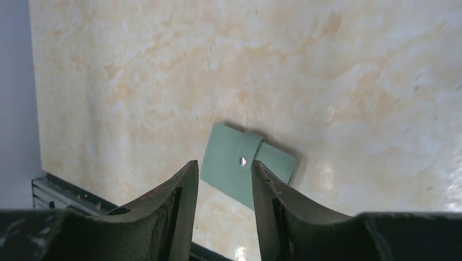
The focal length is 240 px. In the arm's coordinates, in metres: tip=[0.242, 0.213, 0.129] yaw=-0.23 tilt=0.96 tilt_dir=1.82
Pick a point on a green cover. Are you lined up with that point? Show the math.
Green cover: pixel (233, 145)
Going straight down, the gripper lands at: (286, 146)
Offset right in the image ≈ -0.056 m
Offset up in the image ≈ -0.001 m
Image right, in the arm's axes = (cos(yaw), sin(yaw)) = (cos(-0.23), sin(-0.23)) = (0.974, -0.228)
Image up, in the arm's axes = (-sin(yaw), cos(yaw)) = (0.228, 0.974)
Move = offset right * image right + offset up * image up = -0.056 * (0.974, -0.228) + (-0.001) * (0.228, 0.974) = (-0.055, 0.012) m
Goal = tip + move = (0.242, 0.213) + (-0.055, 0.012) = (0.187, 0.225) m
Distance to move = sqrt((-0.055)^2 + 0.012^2) = 0.056 m
Lined up (within 0.02 m)? 0.056 >= 0.02, so no
